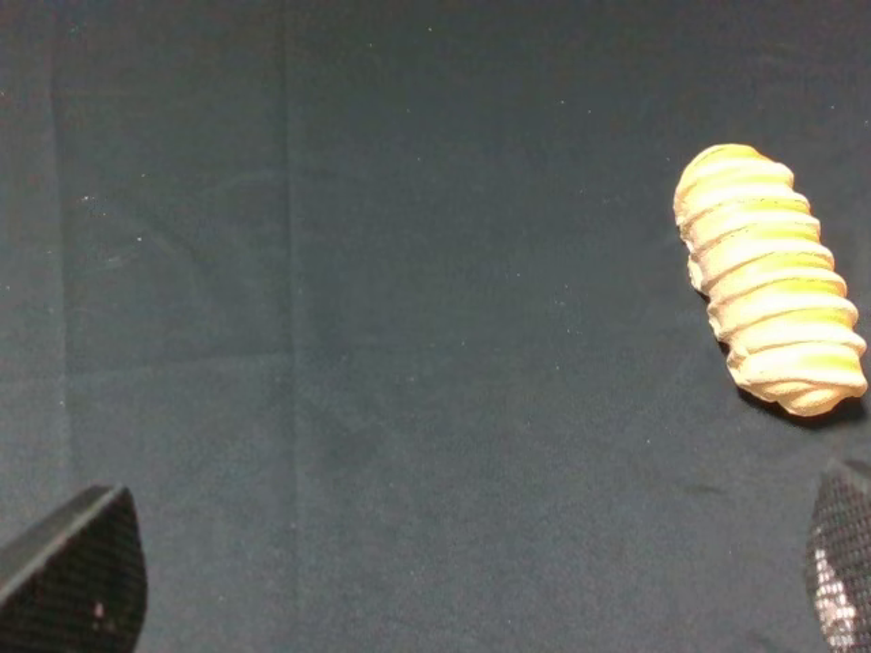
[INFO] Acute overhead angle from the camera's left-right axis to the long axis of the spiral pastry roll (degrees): 82°
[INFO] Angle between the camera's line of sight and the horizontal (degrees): 59°
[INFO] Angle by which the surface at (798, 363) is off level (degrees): 17°
